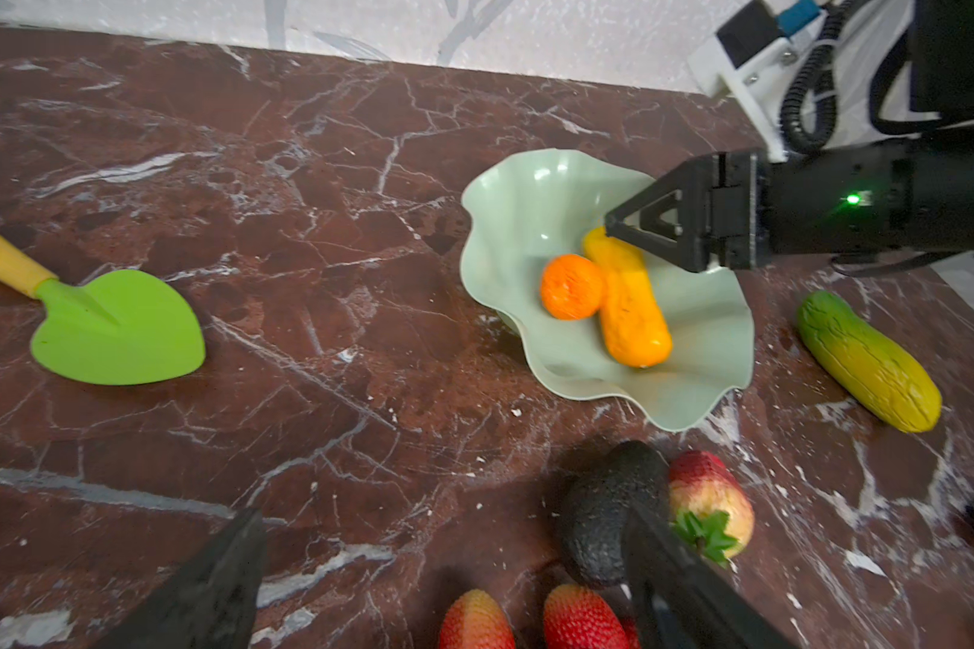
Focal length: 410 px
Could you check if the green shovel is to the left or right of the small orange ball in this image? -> left
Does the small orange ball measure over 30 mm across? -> Yes.
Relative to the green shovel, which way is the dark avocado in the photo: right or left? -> right
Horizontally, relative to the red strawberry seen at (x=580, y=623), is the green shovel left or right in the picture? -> left
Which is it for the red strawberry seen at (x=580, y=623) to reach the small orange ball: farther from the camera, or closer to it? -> farther
